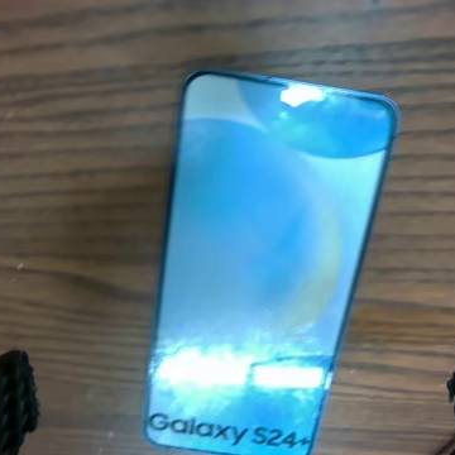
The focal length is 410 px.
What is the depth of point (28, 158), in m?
0.153
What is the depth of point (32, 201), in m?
0.157
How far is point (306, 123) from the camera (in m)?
0.141
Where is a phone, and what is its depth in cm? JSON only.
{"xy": [283, 147], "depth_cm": 14.3}
